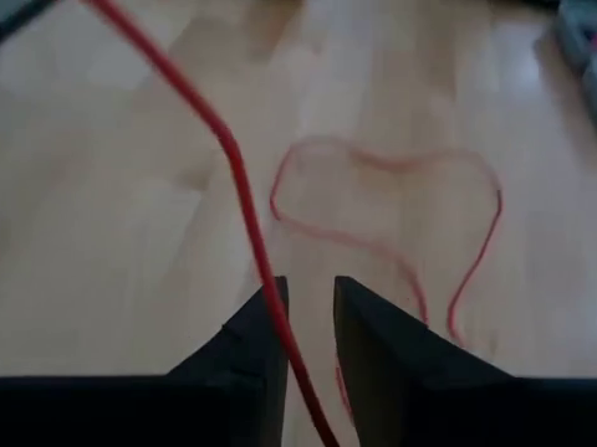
Relative to the spot at pixel (352, 176), how far back does the spot at pixel (494, 66) sit?
a: 60 centimeters b: 22 centimeters c: 13 centimeters d: 36 centimeters
Answer: c
From where the camera stands, is the spot at pixel (535, 255) or the spot at pixel (199, 354) closer?
a: the spot at pixel (535, 255) b: the spot at pixel (199, 354)
Answer: b
what is distance of the spot at pixel (74, 209) to the camera
a: 23 centimeters b: 35 centimeters
Answer: a
In terms of distance to the camera, which is greater: the spot at pixel (238, 37) or the spot at pixel (557, 258)?
a: the spot at pixel (557, 258) b: the spot at pixel (238, 37)
Answer: b
